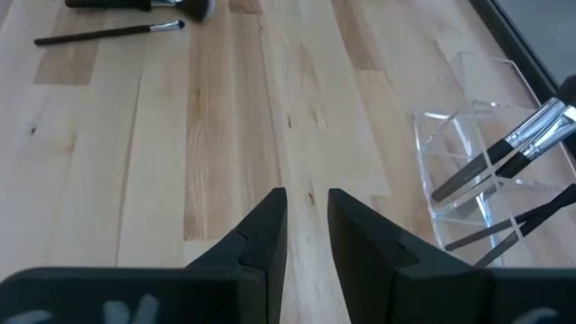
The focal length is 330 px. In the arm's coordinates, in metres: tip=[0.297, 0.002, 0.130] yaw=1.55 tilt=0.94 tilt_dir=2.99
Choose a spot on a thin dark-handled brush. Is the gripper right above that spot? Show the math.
Thin dark-handled brush: pixel (573, 193)
Going straight down, the gripper lands at: (252, 280)
Error right in the picture: about 0.198 m
Error up in the picture: about 0.044 m
Picture right, in the arm's axes = (cos(yaw), sin(yaw)) = (cos(1.55), sin(1.55)) = (0.021, 1.000)
Picture up, in the arm's axes = (-sin(yaw), cos(yaw)) = (-1.000, 0.021)
Move = error right * picture right + error up * picture up = 0.198 * (0.021, 1.000) + 0.044 * (-1.000, 0.021) = (-0.040, 0.199) m
Goal = tip + move = (0.297, 0.002) + (-0.040, 0.199) = (0.257, 0.201) m
Distance to move = sqrt((-0.040)^2 + 0.199^2) = 0.203 m
Lined up (within 0.02 m)? 0.203 >= 0.02, so no
